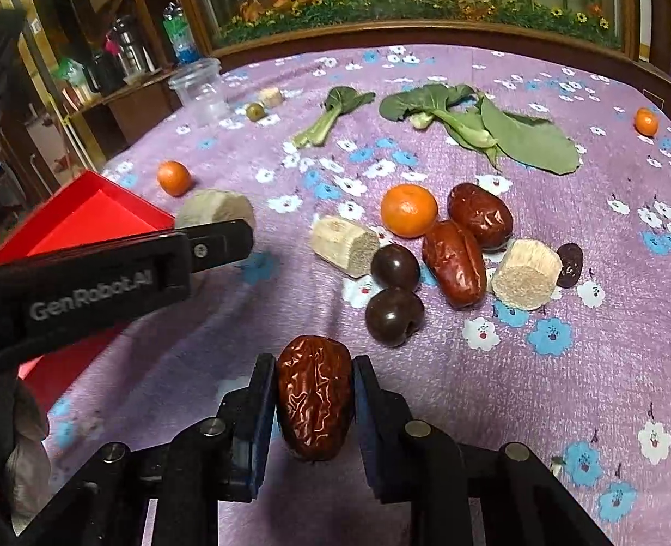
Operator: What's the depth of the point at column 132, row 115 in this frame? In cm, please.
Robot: 131.9 cm
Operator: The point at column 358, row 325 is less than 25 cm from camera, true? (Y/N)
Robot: Y
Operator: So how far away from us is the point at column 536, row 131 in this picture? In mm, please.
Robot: 272 mm
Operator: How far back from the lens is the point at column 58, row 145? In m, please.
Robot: 2.826 m
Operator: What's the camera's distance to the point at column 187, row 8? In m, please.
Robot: 1.003 m
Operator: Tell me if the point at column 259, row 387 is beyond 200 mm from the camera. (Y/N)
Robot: N
